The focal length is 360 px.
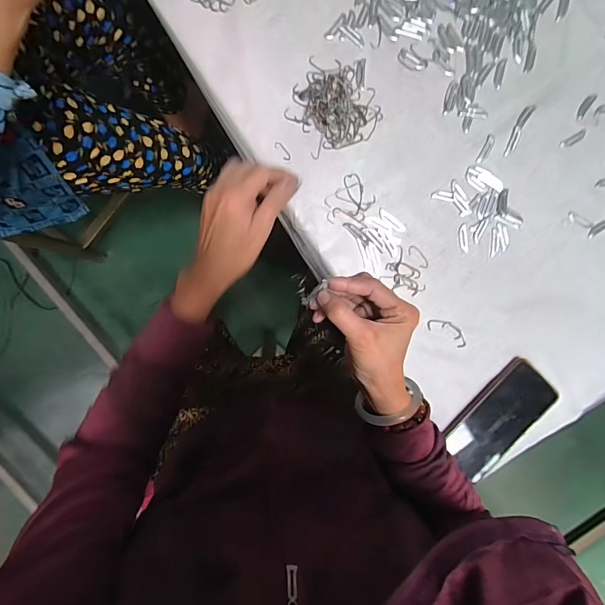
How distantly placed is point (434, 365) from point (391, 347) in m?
0.200

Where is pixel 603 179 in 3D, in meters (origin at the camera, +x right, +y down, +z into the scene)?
(0.388, -0.159, 0.469)

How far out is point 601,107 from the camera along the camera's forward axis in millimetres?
463

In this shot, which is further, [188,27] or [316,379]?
[316,379]

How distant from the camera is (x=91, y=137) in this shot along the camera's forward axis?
544mm

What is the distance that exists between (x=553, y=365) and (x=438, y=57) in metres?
0.426

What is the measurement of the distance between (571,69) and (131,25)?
69.8 centimetres

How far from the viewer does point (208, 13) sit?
42.9 cm

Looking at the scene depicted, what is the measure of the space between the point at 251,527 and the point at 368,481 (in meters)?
0.113

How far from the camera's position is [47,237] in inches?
43.10

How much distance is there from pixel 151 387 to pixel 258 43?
40.9 cm

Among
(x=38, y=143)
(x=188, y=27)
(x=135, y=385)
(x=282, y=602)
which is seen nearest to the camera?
(x=282, y=602)

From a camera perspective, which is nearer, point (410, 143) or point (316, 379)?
point (410, 143)

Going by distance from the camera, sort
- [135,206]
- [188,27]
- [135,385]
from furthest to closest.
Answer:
1. [135,206]
2. [188,27]
3. [135,385]

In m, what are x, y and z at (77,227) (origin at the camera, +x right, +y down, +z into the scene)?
(-0.682, -0.228, 1.101)

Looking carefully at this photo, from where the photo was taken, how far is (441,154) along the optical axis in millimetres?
459

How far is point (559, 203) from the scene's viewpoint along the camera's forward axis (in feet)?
1.567

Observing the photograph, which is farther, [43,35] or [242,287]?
[242,287]

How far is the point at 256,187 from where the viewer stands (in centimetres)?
32.1

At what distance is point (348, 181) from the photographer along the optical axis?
1.476 feet

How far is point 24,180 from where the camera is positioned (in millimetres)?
522

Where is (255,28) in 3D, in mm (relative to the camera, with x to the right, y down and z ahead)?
(-56, -326, 432)

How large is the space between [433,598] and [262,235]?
10.80 inches
